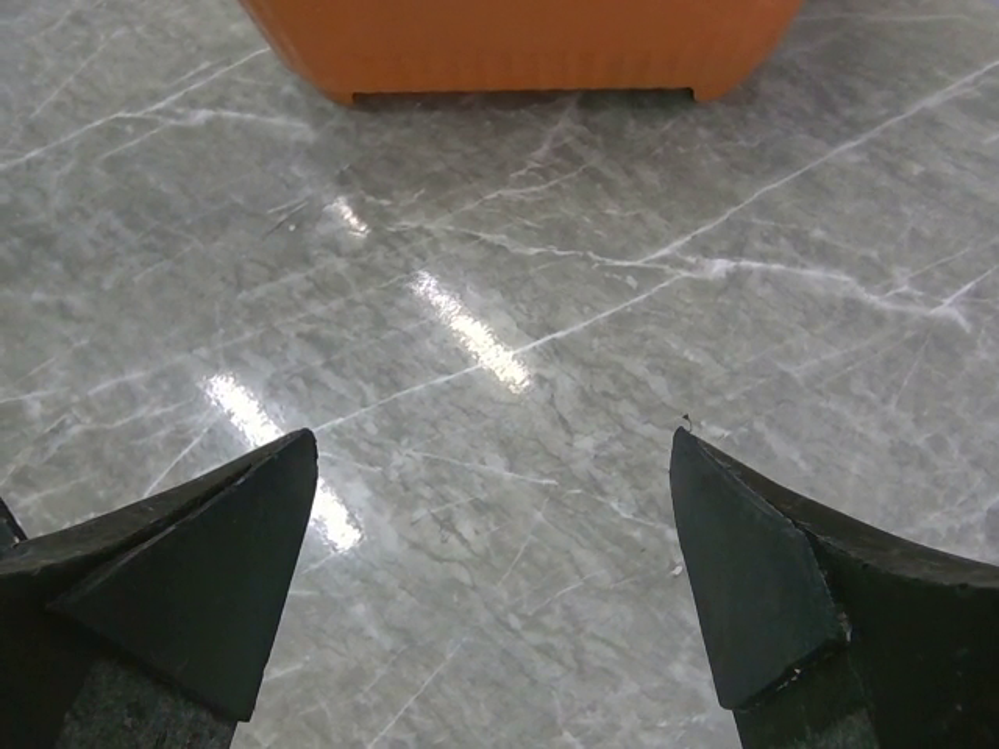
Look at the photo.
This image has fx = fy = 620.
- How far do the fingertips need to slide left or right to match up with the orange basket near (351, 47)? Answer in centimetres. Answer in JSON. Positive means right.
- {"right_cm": -9.0}
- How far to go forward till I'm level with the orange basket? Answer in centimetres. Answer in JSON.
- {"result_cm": 29.2}
